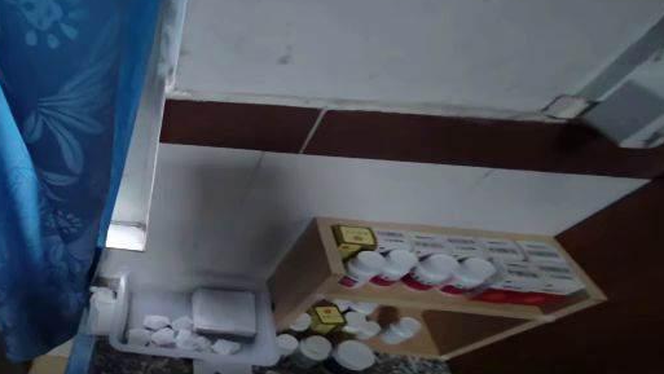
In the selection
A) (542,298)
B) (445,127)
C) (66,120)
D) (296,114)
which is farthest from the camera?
(542,298)

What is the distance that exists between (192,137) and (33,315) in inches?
22.21

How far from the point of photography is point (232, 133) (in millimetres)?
478

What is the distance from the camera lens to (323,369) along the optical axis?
72.8 centimetres

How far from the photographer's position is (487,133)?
555mm

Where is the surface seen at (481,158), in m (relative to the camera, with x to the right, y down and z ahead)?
(0.142, -0.037, 0.585)

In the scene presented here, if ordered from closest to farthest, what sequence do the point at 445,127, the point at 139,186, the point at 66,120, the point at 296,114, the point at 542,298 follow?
the point at 66,120
the point at 296,114
the point at 445,127
the point at 139,186
the point at 542,298

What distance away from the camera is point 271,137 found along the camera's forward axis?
0.495 metres

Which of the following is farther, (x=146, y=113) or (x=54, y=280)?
(x=54, y=280)

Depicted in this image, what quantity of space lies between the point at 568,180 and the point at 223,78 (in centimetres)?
42.7

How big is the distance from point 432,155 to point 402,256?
6.59 inches

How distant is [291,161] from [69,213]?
0.911 ft

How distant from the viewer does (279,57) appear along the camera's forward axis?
1.407ft

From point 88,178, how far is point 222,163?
0.190m

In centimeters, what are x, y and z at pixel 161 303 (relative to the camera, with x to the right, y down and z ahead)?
(-27.9, 28.4, 70.3)

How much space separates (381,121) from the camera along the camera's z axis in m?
0.513

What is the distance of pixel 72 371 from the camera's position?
0.538 m

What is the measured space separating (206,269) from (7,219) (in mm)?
384

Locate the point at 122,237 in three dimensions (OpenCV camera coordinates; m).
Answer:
(-0.328, 0.112, 0.645)

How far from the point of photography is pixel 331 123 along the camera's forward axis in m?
0.499

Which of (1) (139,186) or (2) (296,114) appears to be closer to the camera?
(2) (296,114)

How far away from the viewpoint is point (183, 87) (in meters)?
0.423

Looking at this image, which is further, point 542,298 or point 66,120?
point 542,298
